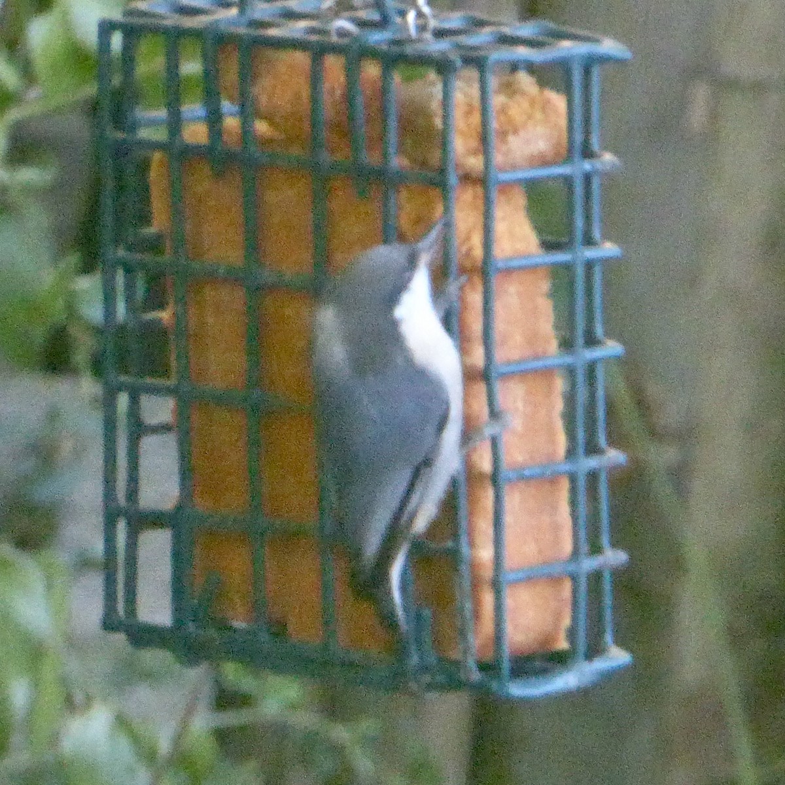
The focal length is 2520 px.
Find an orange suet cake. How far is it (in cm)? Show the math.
Pixel: (292, 353)
Endpoints: (334, 56), (438, 650)
Apparent size = sqrt((438 - 334)^2 + (650 - 56)^2) = 603 px
Real size: about 14.0 cm
Distance from the camera = focal length * real size / apparent size = 2520 * 14.0 / 603 = 58.5 cm
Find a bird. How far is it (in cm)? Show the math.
Pixel: (387, 411)
Endpoints: (390, 244), (393, 634)
Apparent size = sqrt((393 - 390)^2 + (634 - 244)^2) = 390 px
Real size: about 8.5 cm
Distance from the camera = focal length * real size / apparent size = 2520 * 8.5 / 390 = 54.9 cm
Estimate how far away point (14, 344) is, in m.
0.642
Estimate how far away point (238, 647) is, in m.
0.598
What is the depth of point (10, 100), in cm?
66.0
